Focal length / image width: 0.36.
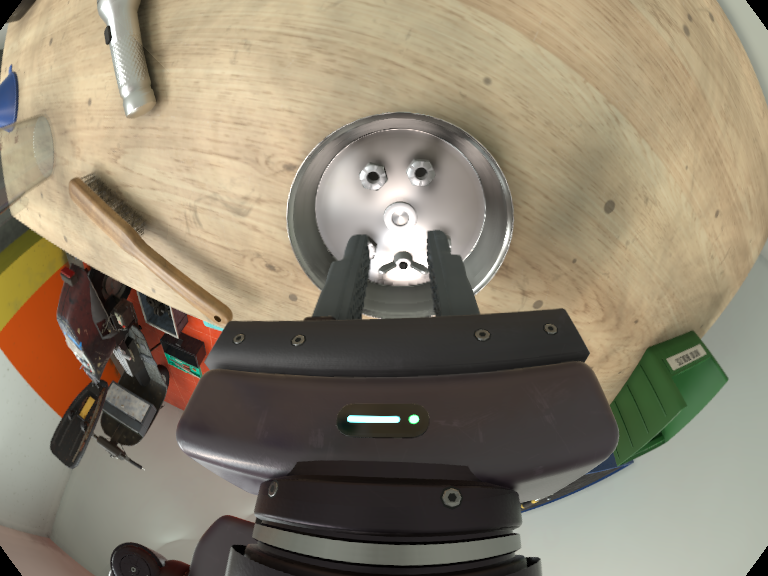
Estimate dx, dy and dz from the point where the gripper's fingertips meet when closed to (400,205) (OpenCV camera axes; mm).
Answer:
(3, -34, 27)

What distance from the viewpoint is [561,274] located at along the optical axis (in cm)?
23.2

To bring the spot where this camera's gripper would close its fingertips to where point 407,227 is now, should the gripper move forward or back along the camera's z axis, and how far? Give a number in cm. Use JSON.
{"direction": "forward", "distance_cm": 3.6}

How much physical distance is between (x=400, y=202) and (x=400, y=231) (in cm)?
2.2

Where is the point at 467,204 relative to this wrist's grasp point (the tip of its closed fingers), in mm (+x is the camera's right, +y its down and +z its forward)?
(52, -36, 27)

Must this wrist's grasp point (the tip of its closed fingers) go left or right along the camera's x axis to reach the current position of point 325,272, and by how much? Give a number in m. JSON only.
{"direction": "left", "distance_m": 0.053}

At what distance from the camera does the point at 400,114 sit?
0.132 meters

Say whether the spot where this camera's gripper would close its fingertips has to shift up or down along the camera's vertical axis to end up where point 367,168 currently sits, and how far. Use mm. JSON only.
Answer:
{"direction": "up", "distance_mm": 53}

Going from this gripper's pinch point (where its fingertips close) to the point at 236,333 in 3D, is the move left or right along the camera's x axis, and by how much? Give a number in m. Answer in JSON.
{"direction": "left", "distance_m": 0.055}

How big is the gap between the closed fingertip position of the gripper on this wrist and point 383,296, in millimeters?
74

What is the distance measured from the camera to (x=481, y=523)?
3.1 cm

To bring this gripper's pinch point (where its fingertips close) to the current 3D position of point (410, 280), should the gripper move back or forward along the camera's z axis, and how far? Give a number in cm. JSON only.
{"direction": "forward", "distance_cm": 7.0}

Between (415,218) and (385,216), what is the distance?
0.070ft

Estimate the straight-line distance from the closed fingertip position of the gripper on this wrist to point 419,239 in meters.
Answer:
0.052

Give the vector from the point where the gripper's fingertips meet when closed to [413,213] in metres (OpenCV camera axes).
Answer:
(0.013, -0.029, 0.030)

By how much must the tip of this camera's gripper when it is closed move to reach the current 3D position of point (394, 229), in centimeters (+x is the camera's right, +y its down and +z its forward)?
(-0.1, -1.9, 3.8)

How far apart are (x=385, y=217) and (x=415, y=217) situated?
0.021 metres

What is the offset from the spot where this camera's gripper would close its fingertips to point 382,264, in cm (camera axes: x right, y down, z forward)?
(-0.9, 0.5, 6.2)

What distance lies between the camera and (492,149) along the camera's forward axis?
174mm

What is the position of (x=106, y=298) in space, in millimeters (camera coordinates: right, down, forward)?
(-1768, 67, 1144)
